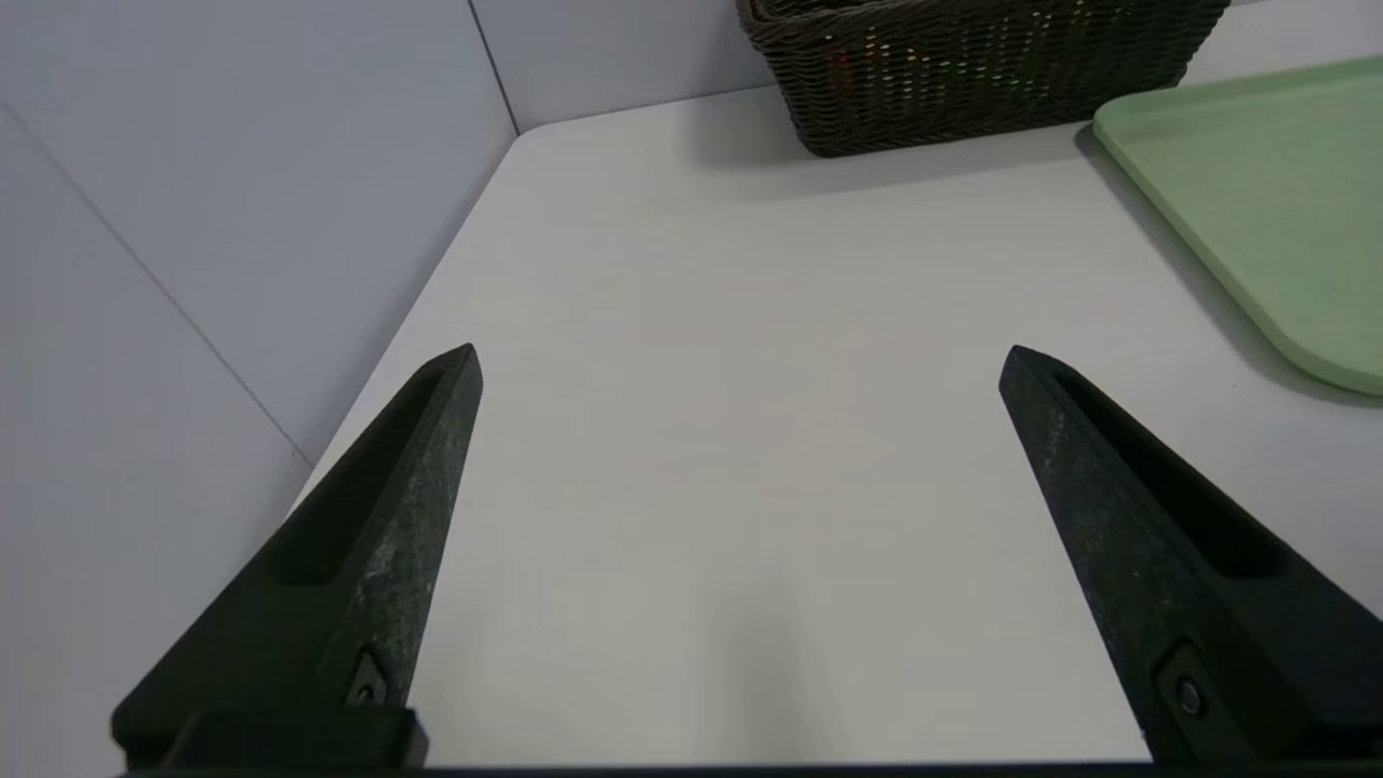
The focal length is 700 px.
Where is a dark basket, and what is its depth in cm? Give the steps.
Location: (971, 75)
Opposite edges: (775, 79), (1180, 79)
Apparent span = 1180 - 775 = 405 px
Actual span ≈ 24.9 cm
Depth = focal length × actual span / apparent span = 700 × 24.9 / 405 = 43.0 cm
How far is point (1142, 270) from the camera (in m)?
0.32
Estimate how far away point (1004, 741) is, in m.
0.19
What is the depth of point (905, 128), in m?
0.45
